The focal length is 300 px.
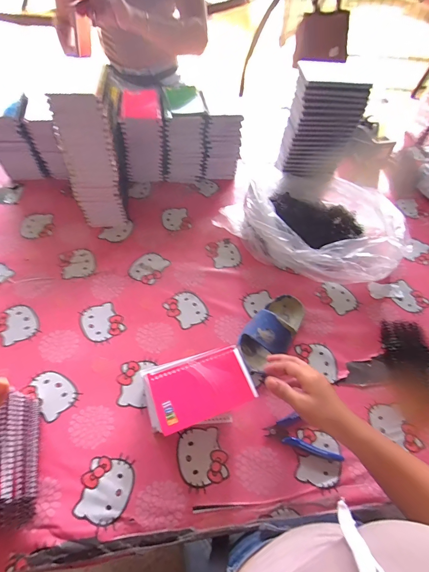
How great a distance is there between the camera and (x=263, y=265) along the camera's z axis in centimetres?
67.1

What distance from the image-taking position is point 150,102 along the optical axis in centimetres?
68.5

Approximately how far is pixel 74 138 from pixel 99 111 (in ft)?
0.23

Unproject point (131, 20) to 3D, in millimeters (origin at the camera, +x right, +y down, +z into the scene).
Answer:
(-207, -656, 736)

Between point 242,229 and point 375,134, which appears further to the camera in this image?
point 375,134

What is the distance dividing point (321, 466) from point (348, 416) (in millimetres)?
127

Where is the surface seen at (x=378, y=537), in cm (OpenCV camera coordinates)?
(12.4, 19.1, 22.9)

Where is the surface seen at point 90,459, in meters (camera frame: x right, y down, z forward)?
(-0.185, 0.259, 0.437)

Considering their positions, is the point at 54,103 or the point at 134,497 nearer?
the point at 134,497

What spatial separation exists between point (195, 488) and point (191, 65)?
205.1 centimetres

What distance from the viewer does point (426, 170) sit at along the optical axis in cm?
84.9

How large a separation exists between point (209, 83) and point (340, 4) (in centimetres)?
73.3

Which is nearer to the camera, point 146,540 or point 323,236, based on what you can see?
point 146,540

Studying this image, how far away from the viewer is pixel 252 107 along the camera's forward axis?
177.5cm

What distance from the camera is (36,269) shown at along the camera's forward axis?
2.026ft

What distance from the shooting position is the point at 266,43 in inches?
61.18

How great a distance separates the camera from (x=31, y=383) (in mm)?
488

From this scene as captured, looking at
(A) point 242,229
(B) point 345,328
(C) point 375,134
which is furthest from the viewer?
(C) point 375,134

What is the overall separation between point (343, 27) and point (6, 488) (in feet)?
7.14

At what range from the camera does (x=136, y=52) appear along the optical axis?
995 mm

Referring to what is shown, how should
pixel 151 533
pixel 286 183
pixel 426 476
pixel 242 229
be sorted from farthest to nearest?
pixel 286 183, pixel 242 229, pixel 151 533, pixel 426 476

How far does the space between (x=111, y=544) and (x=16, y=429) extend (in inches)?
7.77

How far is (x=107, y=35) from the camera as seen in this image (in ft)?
3.18
